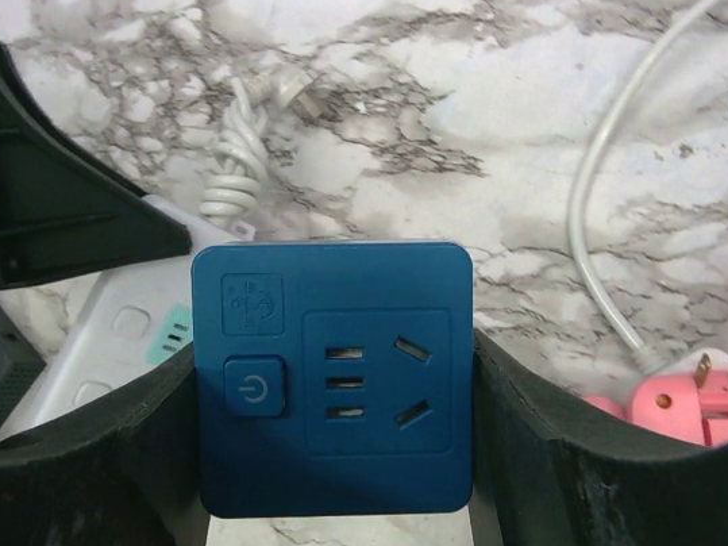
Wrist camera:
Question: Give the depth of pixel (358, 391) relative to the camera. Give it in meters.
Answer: Roughly 0.111 meters from the viewpoint.

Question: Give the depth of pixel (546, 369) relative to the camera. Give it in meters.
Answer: Roughly 0.270 meters from the viewpoint.

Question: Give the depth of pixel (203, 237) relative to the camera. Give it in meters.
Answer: Roughly 0.262 meters from the viewpoint.

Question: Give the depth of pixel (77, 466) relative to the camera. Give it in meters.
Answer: Roughly 0.067 meters from the viewpoint.

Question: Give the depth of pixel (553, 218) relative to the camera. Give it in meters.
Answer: Roughly 0.285 meters from the viewpoint.

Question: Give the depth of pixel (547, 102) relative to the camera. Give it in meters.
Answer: Roughly 0.298 meters from the viewpoint.

